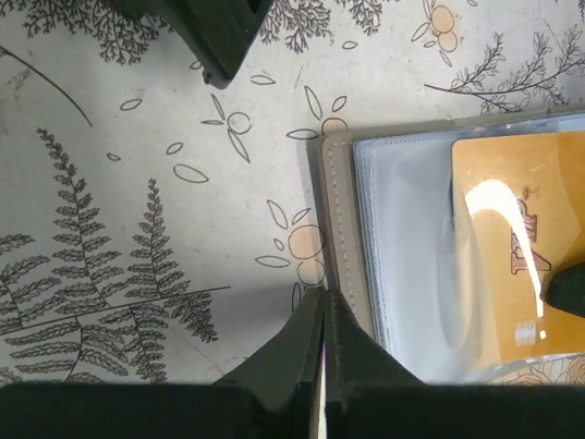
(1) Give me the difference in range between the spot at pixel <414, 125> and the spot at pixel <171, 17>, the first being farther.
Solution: 0.074 m.
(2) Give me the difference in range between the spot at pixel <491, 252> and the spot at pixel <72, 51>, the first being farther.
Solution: 0.039 m.
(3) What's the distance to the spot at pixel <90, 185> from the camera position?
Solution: 0.126 m.
